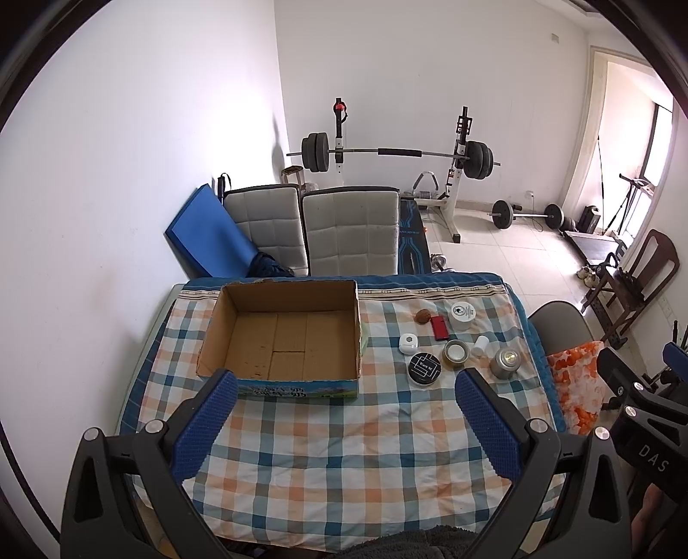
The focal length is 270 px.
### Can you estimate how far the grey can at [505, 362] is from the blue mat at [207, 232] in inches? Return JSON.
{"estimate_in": 39.9}

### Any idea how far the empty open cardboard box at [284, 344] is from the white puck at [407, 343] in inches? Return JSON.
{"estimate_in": 11.0}

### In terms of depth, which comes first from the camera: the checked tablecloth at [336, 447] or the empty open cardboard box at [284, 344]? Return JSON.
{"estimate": "checked tablecloth"}

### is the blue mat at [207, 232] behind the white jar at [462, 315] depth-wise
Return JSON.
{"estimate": true}

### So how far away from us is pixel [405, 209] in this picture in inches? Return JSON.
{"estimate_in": 75.6}

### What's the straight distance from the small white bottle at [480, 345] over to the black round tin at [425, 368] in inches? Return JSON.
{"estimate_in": 6.0}

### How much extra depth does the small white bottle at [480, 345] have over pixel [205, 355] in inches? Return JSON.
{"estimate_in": 2.9}

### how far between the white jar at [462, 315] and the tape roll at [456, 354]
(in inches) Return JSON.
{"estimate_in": 4.0}

